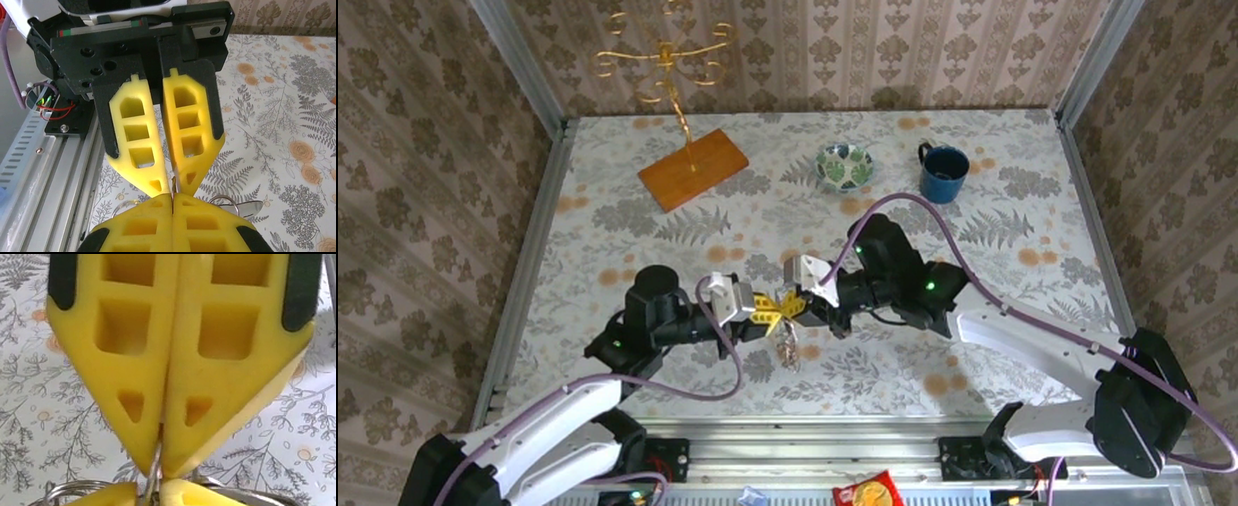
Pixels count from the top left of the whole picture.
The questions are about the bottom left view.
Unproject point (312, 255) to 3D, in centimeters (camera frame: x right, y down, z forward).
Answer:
(2.6, -2.2, 7.8)

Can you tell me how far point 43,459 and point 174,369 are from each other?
0.885 ft

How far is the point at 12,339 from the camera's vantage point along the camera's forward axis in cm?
43.0

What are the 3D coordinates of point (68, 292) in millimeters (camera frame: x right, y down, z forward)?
(-19, -17, 83)

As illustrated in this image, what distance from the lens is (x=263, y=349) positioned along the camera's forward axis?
0.265 feet

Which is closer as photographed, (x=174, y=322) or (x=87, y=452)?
(x=174, y=322)

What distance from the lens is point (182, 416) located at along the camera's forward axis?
8.3cm

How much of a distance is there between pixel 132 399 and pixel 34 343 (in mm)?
364

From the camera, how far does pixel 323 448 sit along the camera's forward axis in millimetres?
332

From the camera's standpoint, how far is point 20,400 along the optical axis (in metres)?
0.370

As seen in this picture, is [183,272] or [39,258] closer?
[183,272]

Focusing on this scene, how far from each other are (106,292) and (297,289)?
0.115ft

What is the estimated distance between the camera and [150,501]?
0.291 ft

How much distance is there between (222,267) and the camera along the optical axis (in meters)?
0.084

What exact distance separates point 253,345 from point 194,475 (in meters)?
0.235

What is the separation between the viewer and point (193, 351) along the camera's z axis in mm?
82

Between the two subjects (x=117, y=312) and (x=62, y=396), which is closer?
(x=117, y=312)

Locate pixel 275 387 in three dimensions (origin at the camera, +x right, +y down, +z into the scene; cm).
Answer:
(2.0, 0.1, 8.6)

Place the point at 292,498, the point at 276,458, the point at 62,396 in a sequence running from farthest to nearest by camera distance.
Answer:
1. the point at 62,396
2. the point at 276,458
3. the point at 292,498

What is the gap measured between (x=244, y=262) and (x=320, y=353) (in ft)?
1.134

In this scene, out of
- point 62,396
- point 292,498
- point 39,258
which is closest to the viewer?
point 292,498

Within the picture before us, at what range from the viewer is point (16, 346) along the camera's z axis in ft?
1.386
